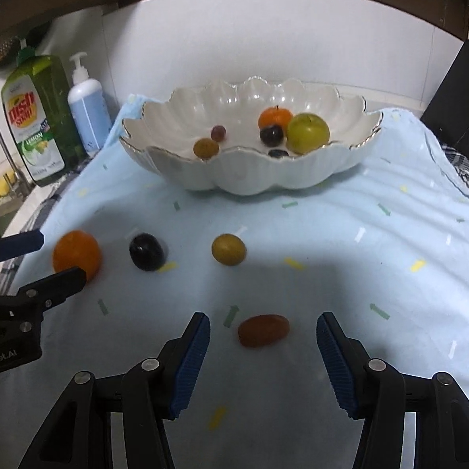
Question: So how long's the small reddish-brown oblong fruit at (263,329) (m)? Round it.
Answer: 0.03 m

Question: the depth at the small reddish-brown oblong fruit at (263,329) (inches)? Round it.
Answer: 5 in

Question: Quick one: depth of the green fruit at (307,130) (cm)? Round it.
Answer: 23 cm

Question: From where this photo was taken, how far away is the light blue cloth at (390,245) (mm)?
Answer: 180 mm

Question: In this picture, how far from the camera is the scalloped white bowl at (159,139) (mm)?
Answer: 255 mm

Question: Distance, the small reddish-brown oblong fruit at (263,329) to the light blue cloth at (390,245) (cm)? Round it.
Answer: 12 cm

